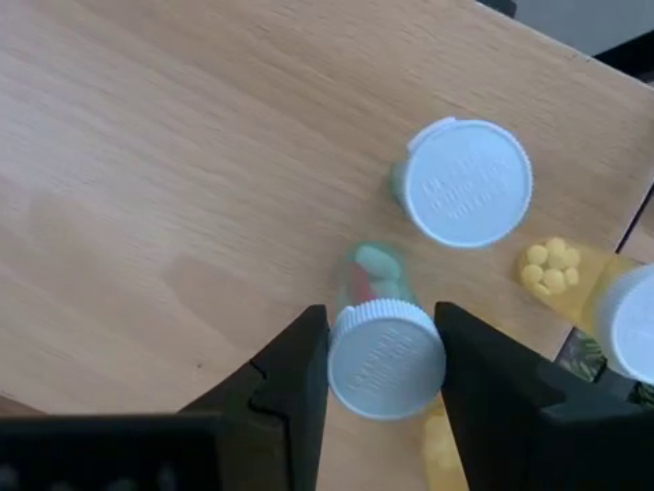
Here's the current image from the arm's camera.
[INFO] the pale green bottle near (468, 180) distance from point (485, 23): 3.1 inches
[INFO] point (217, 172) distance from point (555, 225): 4.6 inches
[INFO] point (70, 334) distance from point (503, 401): 6.1 inches
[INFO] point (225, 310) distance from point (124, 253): 1.6 inches
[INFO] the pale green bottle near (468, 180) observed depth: 3.4 inches
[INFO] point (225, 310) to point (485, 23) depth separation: 0.8 inches
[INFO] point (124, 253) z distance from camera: 6.1 inches
